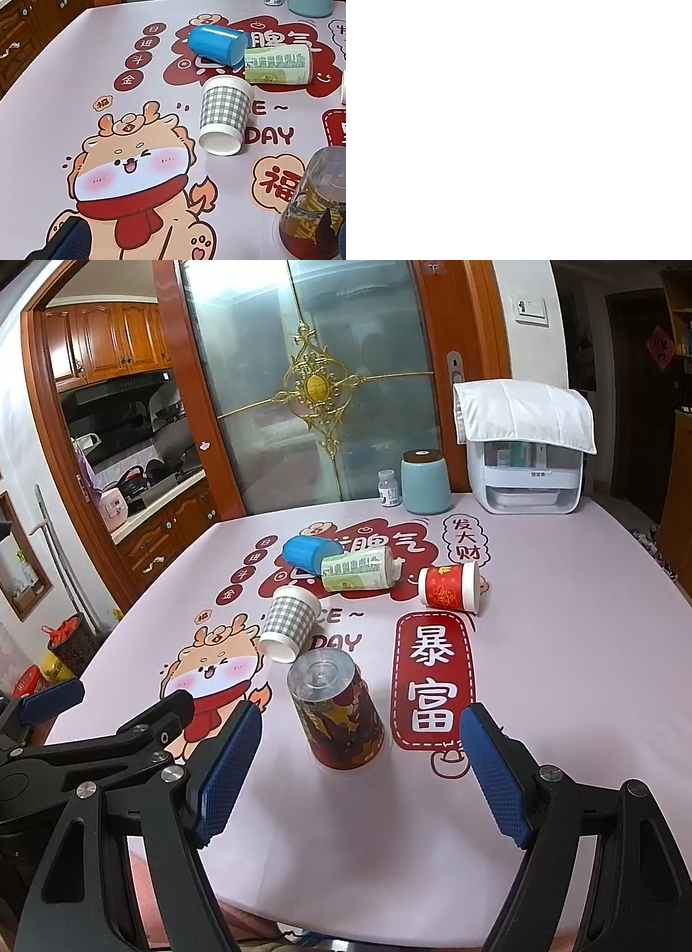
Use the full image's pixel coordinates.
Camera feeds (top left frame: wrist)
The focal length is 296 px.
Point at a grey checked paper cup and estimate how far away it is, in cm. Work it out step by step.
Position in the image: (224, 114)
Opposite edges: (222, 156), (230, 75)
Span in the image = sqrt((230 - 222)^2 + (156 - 75)^2) = 81 px
True span: about 10.6 cm
Depth = focal length * true span / span in the image = 296 * 10.6 / 81 = 38.7 cm
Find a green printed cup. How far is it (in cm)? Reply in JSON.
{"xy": [279, 63], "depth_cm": 43.5}
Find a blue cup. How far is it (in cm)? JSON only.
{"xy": [217, 44], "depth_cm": 48.8}
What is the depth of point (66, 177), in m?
0.38
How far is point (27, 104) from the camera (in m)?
0.50
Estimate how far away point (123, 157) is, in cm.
39.5
